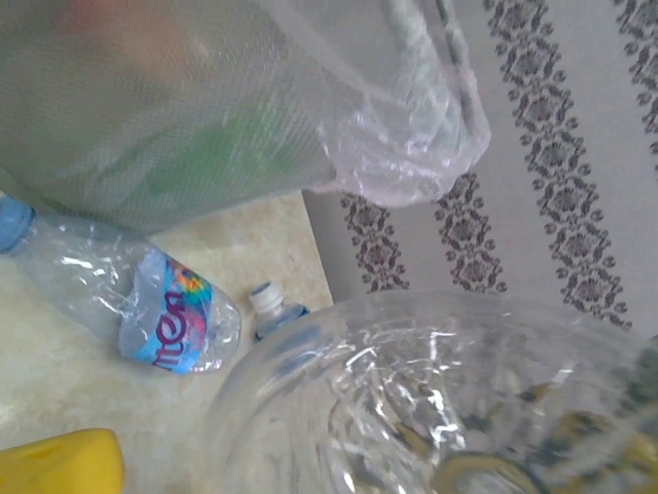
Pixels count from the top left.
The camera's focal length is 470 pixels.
In the camera's image, would moving the blue cap @ [5, 223] straight to the right head it toward the small blue-capped bottle @ [275, 313]?
A. no
B. yes
Answer:
B.
Adding atmospheric haze in post, where far objects fade toward gray, which of the small blue-capped bottle @ [275, 313] or the blue cap @ [5, 223] would keep more of its original color?
A. the blue cap
B. the small blue-capped bottle
Answer:
A.
If the items were numbered upward starting from the bottom of the picture, which of the blue cap @ [5, 223] or the small blue-capped bottle @ [275, 313] gets the smaller number?
A. the small blue-capped bottle
B. the blue cap
Answer:
A.
From the camera's view, the space between the blue cap @ [5, 223] and the small blue-capped bottle @ [275, 313] lies on which side of the small blue-capped bottle @ [275, 313], left or right?
A. right
B. left
Answer:
B.
If a second camera were placed far out along the first camera's view direction, facing back at it, which object would it see as more distant, the small blue-capped bottle @ [275, 313] or the blue cap @ [5, 223]?
A. the small blue-capped bottle
B. the blue cap
Answer:
B.
